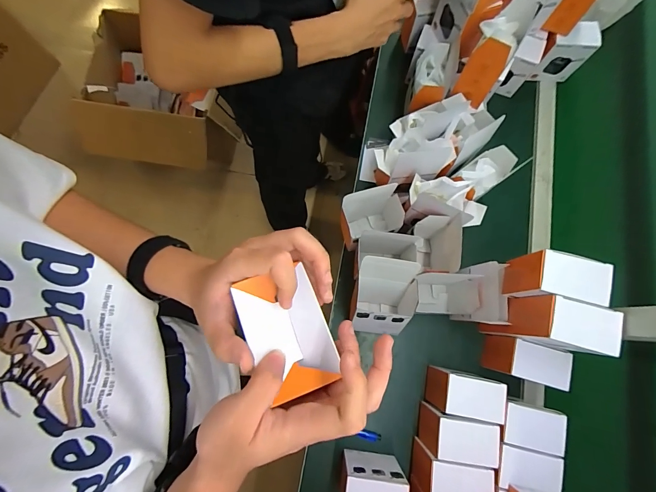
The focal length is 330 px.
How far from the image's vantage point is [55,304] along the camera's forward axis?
9.94 inches

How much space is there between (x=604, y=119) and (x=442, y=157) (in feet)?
2.562

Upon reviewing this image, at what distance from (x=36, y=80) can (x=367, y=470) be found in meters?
2.076

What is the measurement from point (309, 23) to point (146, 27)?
7.48 inches

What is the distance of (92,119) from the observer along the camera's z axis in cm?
117.4

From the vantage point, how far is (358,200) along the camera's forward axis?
0.576m

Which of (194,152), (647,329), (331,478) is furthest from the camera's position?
(194,152)

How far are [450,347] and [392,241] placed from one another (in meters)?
0.286

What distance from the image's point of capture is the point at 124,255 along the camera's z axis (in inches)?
13.69

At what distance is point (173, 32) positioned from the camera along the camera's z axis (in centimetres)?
35.9

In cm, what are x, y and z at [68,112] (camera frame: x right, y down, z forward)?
(-93.0, -47.9, 117.7)

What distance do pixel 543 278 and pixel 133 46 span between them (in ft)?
5.580

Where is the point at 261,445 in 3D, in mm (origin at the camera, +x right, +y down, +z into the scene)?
(-45, 135, 221)

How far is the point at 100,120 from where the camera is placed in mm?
1171

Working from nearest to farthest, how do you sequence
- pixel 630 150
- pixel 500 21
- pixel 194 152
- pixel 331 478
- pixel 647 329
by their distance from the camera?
1. pixel 647 329
2. pixel 500 21
3. pixel 331 478
4. pixel 630 150
5. pixel 194 152

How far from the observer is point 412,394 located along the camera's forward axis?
0.679 meters

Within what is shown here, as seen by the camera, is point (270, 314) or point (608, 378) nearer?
point (270, 314)

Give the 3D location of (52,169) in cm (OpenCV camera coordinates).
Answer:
(-28.3, -7.9, 33.8)

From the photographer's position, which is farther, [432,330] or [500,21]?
[432,330]

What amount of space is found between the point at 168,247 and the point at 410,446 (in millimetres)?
566

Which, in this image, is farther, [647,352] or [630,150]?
[630,150]

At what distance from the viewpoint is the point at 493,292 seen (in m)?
0.540

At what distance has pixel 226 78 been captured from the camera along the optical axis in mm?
413
